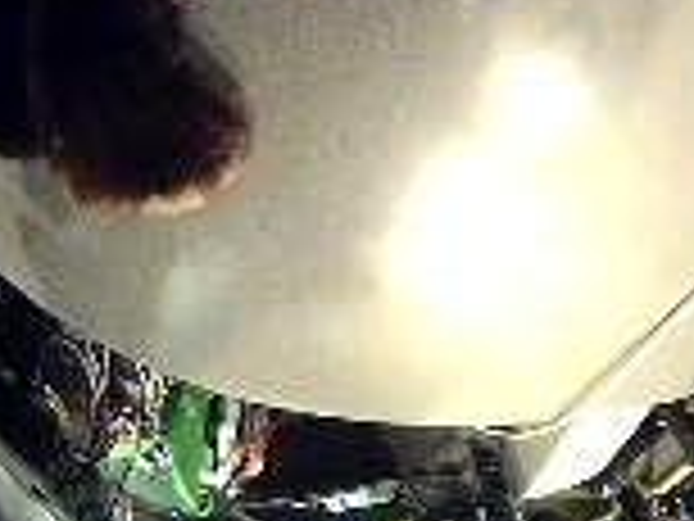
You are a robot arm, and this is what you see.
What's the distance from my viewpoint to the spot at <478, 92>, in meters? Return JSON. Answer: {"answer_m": 0.101}
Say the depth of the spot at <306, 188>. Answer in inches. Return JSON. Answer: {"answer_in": 4.7}
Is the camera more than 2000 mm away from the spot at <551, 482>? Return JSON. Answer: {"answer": false}
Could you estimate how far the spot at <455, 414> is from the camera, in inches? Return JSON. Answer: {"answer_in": 7.7}
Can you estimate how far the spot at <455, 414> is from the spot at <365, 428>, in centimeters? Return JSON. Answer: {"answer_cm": 114.8}
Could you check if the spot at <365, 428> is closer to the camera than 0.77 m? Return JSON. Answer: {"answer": false}
